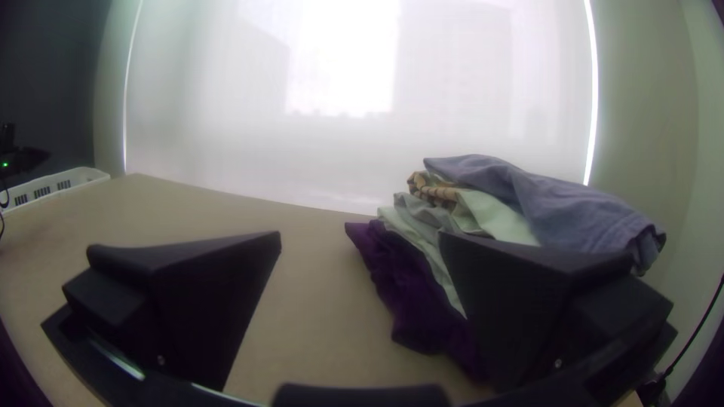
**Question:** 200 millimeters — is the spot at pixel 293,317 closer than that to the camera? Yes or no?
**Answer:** No

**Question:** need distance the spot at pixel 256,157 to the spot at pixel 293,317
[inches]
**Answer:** 22.6 inches

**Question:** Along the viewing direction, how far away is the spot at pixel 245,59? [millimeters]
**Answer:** 671 millimeters

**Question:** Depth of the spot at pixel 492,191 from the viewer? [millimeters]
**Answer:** 222 millimeters

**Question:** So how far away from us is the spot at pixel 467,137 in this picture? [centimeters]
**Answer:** 62.0 centimeters

